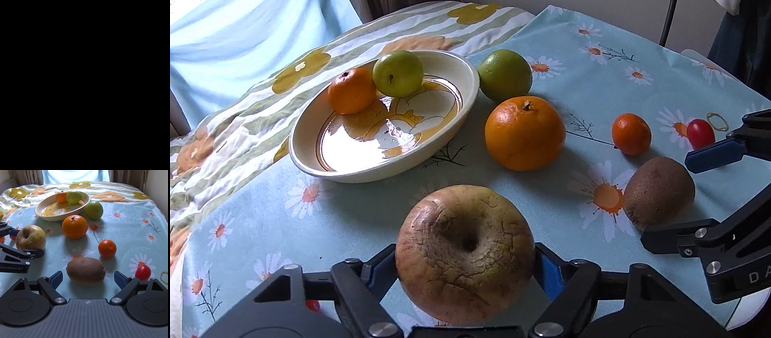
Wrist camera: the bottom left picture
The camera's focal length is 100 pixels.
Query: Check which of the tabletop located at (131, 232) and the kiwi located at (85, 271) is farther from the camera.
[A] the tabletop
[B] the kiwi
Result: A
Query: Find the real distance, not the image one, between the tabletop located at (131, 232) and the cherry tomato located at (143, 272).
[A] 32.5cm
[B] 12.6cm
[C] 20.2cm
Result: B
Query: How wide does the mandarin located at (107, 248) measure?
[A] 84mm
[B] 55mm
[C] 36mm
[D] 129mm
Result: C
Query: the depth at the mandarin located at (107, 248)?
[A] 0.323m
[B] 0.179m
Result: B
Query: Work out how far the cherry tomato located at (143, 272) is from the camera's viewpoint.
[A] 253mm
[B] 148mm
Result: B
